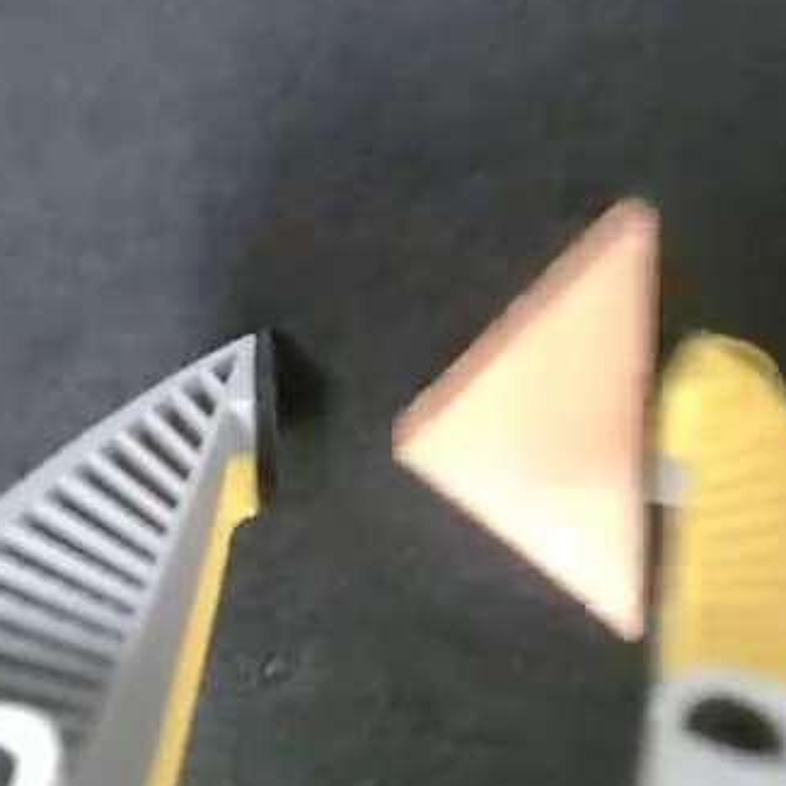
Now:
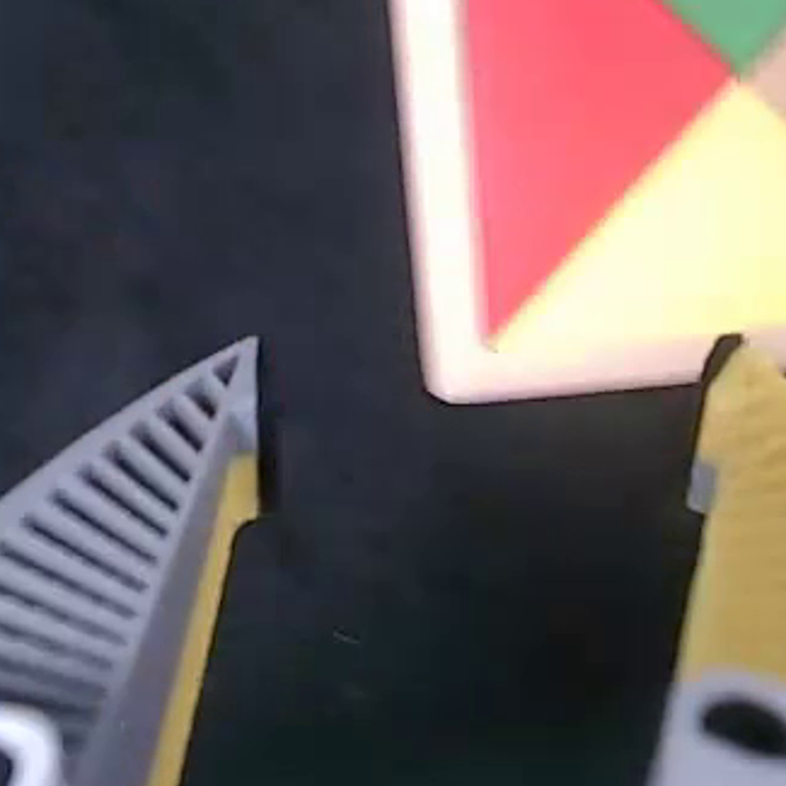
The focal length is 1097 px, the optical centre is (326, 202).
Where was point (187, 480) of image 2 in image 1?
on the gripper
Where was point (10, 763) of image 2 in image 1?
on the gripper
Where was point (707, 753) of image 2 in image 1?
on the gripper
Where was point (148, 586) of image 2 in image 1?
on the gripper
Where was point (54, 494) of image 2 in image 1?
on the gripper
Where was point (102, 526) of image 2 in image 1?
on the gripper
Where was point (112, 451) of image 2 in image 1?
on the gripper
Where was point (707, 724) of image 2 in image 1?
on the gripper
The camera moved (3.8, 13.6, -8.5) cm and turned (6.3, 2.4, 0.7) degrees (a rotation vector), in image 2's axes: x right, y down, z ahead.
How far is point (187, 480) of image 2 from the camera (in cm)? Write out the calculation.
Same point in image 1: it moves with the camera, so can't triangulate
Depth ≈ 10.3 cm
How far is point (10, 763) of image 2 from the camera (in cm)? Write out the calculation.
Same point in image 1: it moves with the camera, so can't triangulate
Depth ≈ 7.0 cm
